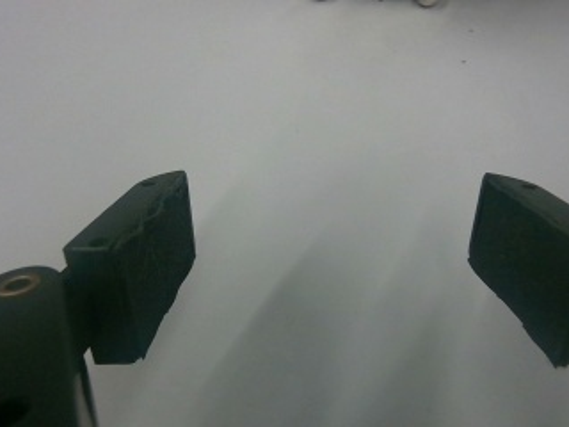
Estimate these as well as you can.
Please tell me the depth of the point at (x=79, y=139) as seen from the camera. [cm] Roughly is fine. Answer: 18 cm.
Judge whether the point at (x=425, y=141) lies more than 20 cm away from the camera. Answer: No.
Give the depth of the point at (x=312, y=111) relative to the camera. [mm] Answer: 168 mm.
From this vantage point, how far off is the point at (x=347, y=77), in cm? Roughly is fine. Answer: 18 cm.
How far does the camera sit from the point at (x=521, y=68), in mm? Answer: 165 mm.
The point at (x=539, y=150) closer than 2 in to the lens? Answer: No.
